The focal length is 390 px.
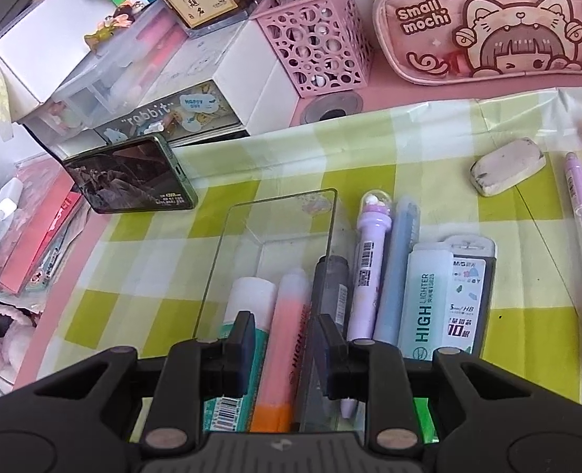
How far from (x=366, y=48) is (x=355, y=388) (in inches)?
13.22

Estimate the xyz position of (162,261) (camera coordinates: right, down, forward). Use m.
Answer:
(-0.106, 0.021, 0.314)

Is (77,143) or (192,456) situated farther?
(77,143)

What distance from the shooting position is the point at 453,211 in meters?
0.225

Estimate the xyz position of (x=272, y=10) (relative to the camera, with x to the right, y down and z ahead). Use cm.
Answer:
(-1.4, -18.2, 28.0)

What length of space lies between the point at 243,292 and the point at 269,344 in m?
0.034

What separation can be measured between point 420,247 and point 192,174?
21.0cm

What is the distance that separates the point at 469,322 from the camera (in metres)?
0.174

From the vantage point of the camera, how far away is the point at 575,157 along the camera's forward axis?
0.192 m

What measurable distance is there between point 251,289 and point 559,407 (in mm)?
178

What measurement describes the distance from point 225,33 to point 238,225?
162 millimetres

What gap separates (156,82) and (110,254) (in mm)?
170

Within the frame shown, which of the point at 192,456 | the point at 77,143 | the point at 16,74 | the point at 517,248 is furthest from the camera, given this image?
the point at 77,143

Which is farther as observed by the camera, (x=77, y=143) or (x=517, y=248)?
(x=77, y=143)

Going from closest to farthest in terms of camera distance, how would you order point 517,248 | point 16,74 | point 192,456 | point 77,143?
point 192,456
point 517,248
point 16,74
point 77,143

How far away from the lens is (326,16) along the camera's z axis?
0.279m

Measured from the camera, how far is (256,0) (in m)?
0.299

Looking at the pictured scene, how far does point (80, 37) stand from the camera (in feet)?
0.910

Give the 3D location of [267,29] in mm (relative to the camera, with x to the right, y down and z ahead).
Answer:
(-19, -176, 301)

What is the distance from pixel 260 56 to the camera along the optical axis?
0.302 m

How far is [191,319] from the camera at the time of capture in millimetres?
265

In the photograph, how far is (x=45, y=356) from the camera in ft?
1.026

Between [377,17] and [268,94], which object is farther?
[268,94]
